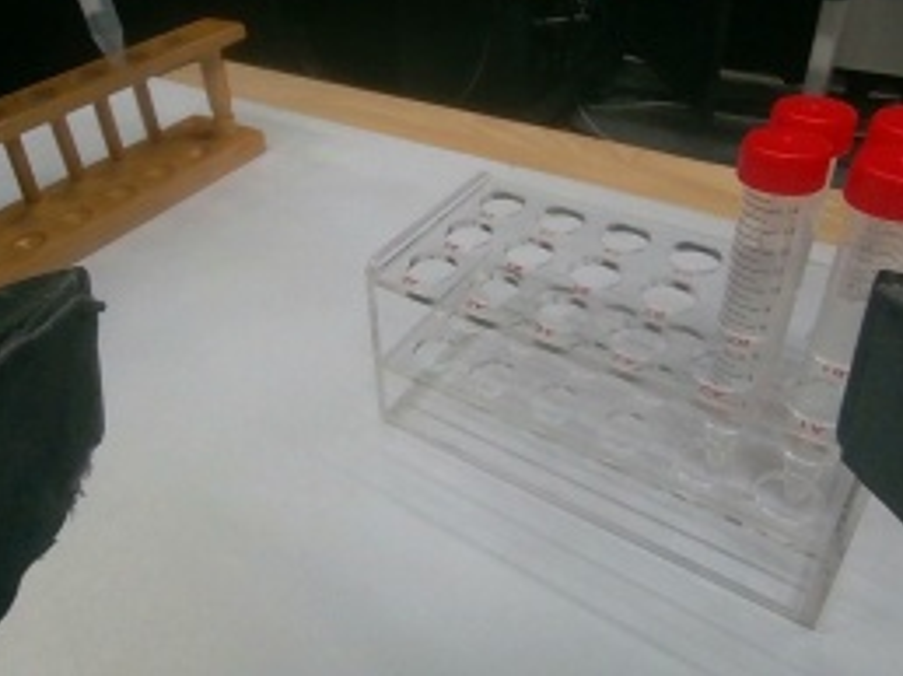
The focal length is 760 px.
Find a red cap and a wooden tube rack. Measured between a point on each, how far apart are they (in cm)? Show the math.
Red cap: at (785, 159), depth: about 18.5 cm
Wooden tube rack: at (29, 236), depth: about 40.8 cm
Difference in the image plane: about 29.1 cm
Depth difference = 40.8 - 18.5 = 22.3 cm
Distance = sqrt(difference in the image plane^2 + depth difference^2) = sqrt(29.1^2 + 22.3^2) = 36.7 cm
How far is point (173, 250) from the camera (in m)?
0.41
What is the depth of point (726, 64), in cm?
206.9
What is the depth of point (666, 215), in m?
0.40
